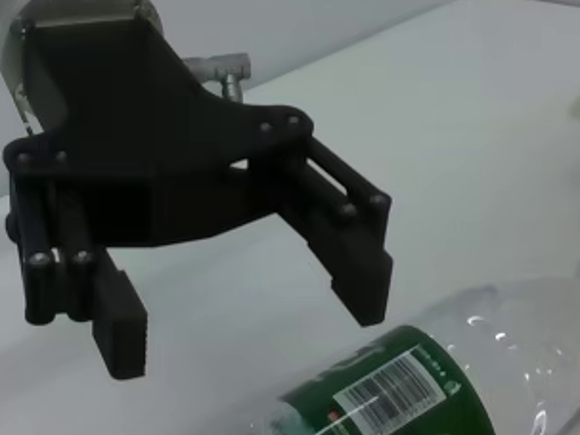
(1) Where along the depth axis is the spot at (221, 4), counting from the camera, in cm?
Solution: Approximately 94.2 cm.
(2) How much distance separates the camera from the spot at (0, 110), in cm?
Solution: 89.9 cm.
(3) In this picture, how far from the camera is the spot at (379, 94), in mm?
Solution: Close to 849 mm.
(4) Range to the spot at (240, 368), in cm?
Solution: Estimated at 55.4 cm.
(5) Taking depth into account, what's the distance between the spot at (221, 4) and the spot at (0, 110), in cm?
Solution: Best guess: 19.8 cm.
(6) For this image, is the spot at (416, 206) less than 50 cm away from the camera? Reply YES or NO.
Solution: NO
